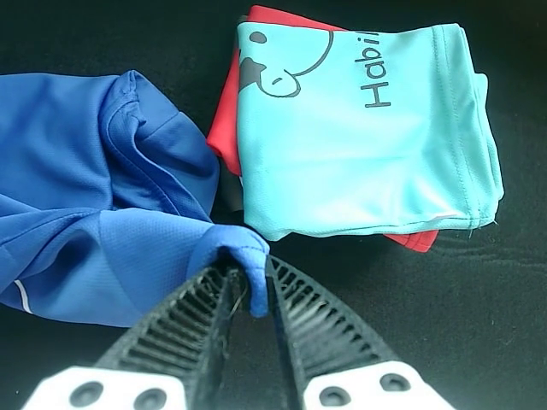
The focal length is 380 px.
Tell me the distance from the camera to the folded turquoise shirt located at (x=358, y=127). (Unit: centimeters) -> 25.2
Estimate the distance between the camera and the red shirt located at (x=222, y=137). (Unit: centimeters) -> 24.2
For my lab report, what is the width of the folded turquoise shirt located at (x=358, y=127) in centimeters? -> 16.5
